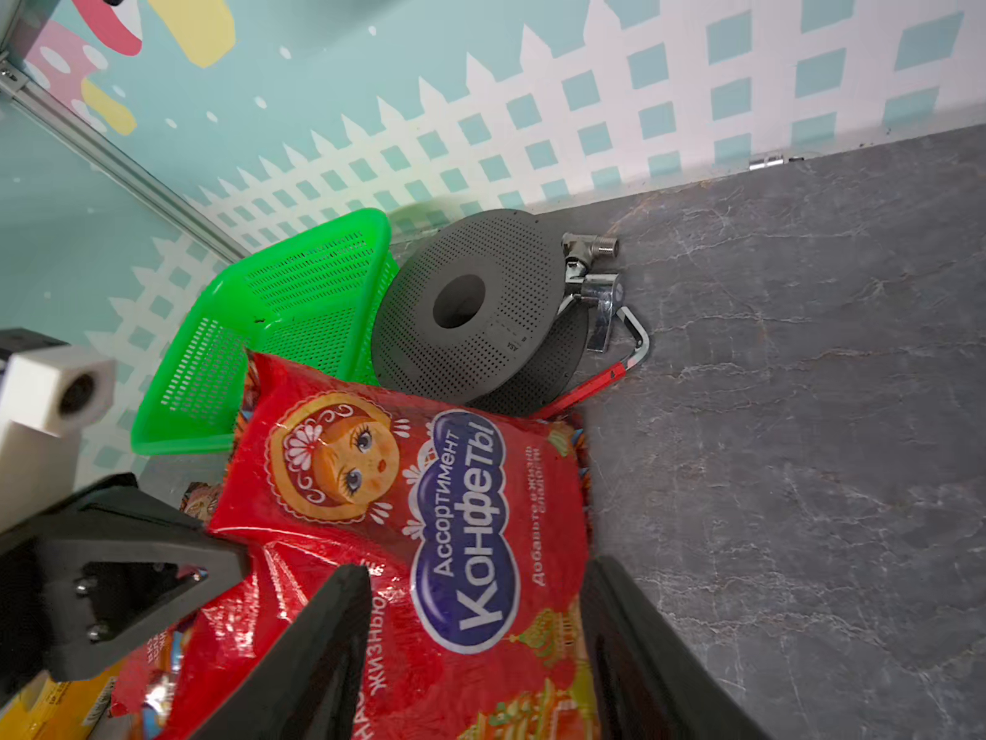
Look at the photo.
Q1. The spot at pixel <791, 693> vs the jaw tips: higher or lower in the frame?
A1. Lower.

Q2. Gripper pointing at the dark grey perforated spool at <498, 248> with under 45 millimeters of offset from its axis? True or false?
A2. True.

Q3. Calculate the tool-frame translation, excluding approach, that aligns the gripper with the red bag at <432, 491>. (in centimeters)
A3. Left by 3 centimeters, down by 8 centimeters.

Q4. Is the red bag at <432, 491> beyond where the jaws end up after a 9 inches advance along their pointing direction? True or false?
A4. False.

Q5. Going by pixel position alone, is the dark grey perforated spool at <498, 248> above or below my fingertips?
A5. Above.

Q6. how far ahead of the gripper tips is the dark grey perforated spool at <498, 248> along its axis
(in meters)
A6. 0.32 meters.

